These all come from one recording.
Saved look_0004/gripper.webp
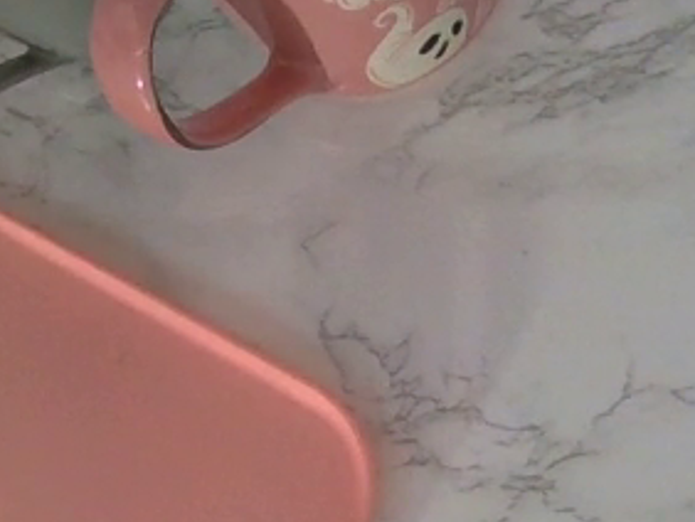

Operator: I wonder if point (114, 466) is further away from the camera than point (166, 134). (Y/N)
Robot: Y
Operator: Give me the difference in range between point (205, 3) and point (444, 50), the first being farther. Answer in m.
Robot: 0.051 m
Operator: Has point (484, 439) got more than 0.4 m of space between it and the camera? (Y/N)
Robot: N
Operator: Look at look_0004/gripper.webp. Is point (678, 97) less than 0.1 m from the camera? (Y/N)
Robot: N
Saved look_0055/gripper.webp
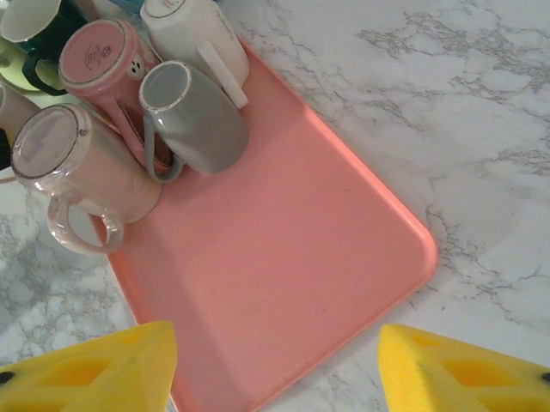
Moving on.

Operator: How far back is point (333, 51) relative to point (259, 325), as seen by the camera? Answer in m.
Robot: 0.073 m
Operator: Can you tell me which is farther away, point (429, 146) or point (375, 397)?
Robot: Point (429, 146)
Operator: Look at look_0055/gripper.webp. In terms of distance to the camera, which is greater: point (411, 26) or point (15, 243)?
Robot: Point (15, 243)
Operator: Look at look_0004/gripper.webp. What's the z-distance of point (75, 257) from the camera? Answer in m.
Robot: 0.330 m
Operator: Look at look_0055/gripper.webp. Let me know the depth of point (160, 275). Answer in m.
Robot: 0.350 m
